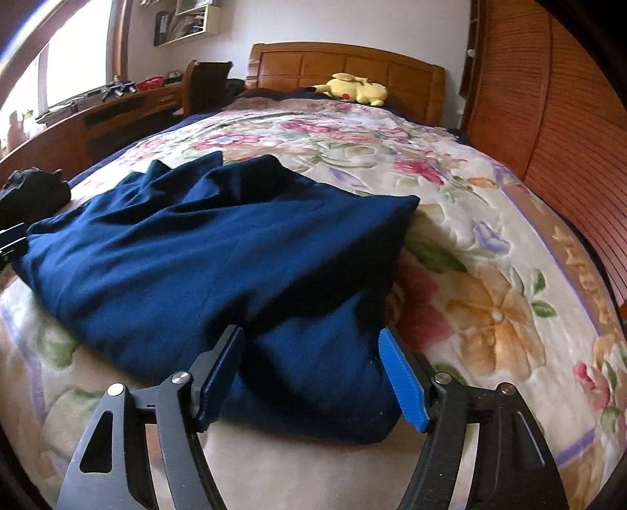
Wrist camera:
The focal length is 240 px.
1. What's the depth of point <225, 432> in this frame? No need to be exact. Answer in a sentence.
Its depth is about 13 centimeters.
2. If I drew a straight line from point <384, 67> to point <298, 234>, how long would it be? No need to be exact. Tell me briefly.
Looks like 180 centimeters.
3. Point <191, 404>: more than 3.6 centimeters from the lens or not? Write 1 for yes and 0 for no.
1
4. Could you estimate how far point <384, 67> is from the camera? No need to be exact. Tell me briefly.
Roughly 126 centimeters.
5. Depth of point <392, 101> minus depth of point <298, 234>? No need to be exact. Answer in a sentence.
It's 120 centimeters deeper.
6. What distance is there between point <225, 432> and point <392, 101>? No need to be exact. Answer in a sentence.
I'd say 187 centimeters.
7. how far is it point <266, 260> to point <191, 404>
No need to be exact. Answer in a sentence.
It comes to 12 centimeters.
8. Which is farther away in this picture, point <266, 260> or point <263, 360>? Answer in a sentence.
The farther one is point <266, 260>.
